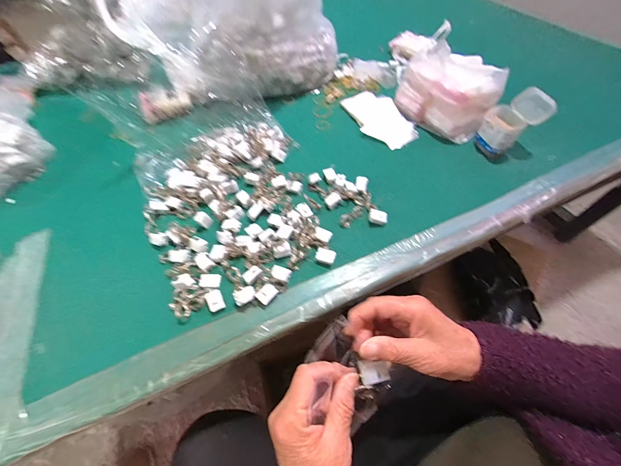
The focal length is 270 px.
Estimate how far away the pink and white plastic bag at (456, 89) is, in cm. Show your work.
Endpoints: (390, 41), (484, 115)
Physical size ~ 25.2 cm
Size in pixels = sqrt((484 - 390)**2 + (115 - 41)**2) = 120 px
Depth = focal length * physical size / size in pixels = 270 * 25.2 / 120 = 56.7 cm
